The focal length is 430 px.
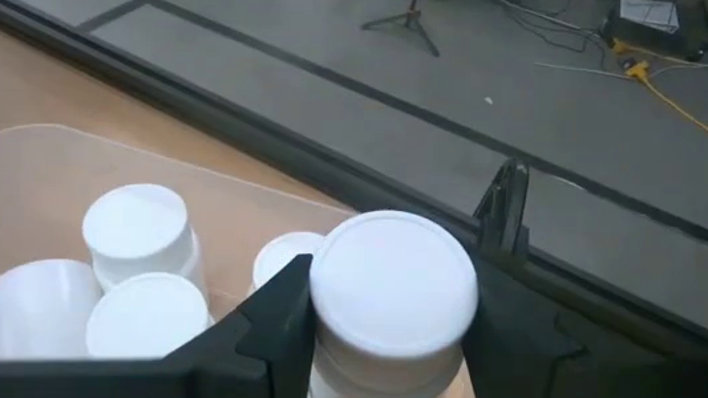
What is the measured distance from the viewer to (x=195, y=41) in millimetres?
1890

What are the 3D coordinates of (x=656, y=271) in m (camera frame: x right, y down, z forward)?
(0.993, 0.238, 1.425)

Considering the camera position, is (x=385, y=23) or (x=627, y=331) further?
(x=385, y=23)

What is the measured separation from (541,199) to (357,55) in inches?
40.16

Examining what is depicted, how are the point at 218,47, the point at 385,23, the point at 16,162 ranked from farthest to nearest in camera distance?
the point at 385,23 → the point at 218,47 → the point at 16,162

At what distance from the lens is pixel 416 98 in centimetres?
184.4

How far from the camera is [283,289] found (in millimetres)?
82

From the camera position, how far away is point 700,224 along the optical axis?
160.7cm

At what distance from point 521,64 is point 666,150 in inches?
29.37

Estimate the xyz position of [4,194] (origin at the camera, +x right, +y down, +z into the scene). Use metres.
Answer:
(-0.200, -0.003, 0.239)

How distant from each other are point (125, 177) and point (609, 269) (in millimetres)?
1506

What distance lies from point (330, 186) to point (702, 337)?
0.724 feet

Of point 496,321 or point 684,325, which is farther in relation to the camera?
point 684,325

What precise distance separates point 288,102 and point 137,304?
1.636 metres

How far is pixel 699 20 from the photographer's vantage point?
2.514m

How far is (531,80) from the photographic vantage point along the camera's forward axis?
81.89 inches

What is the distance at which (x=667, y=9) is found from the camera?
248.5 centimetres

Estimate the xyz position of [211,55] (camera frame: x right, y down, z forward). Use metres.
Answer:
(-0.609, -0.616, 1.843)

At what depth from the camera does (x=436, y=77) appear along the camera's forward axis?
77.61 inches

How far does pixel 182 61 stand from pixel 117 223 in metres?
1.843

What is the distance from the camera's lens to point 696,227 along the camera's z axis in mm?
1597

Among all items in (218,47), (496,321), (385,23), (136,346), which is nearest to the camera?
(496,321)

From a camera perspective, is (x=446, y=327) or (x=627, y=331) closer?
(x=446, y=327)
